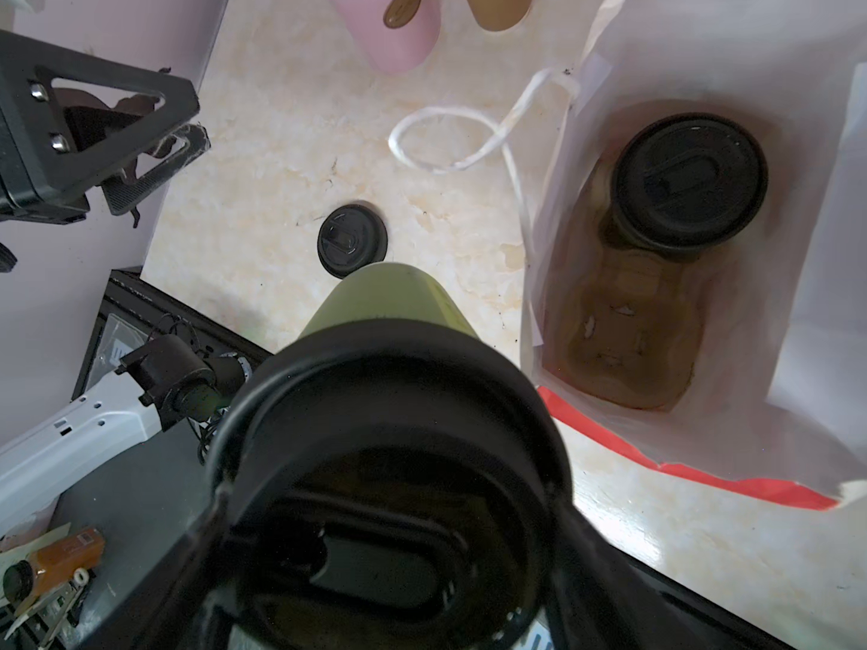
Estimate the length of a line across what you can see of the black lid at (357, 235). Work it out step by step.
Real size ≈ 8.7 cm
Edges: (317, 253), (383, 224)
Apparent size = sqrt((383 - 317)^2 + (253 - 224)^2) = 72 px
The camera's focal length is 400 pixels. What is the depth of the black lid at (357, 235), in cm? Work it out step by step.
Distance = focal length * real size / apparent size = 400 * 8.7 / 72 = 48.3 cm
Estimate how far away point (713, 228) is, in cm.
26.0
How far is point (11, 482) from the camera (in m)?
0.340
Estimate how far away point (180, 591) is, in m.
0.067
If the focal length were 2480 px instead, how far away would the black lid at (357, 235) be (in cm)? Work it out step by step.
Distance = focal length * real size / apparent size = 2480 * 8.7 / 72 = 299.7 cm
